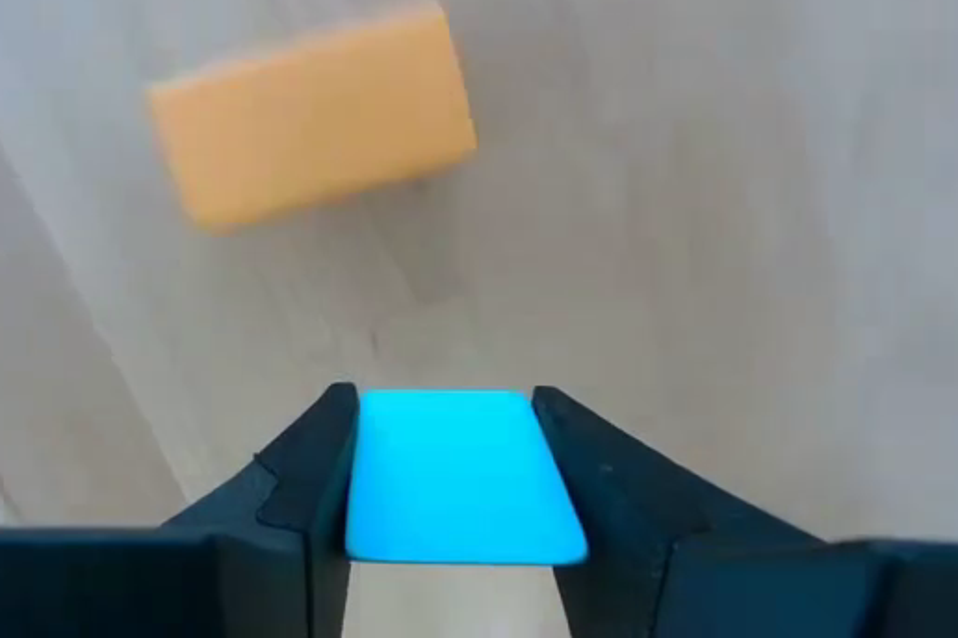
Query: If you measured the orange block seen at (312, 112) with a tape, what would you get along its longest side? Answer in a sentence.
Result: The maximum extent of the orange block seen at (312, 112) is roughly 6.2 centimeters.
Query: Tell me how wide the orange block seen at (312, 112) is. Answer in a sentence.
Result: The span of the orange block seen at (312, 112) from edge to edge is 3.2 centimeters.
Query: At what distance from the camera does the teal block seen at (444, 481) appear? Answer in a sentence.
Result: The teal block seen at (444, 481) lies at roughly 8.0 centimeters from the camera.
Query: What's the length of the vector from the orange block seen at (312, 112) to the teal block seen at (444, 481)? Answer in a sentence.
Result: The orange block seen at (312, 112) and the teal block seen at (444, 481) are 7.8 centimeters apart.
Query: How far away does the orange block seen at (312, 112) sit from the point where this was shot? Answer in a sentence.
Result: The range from the camera to the orange block seen at (312, 112) is 12.0 centimeters.
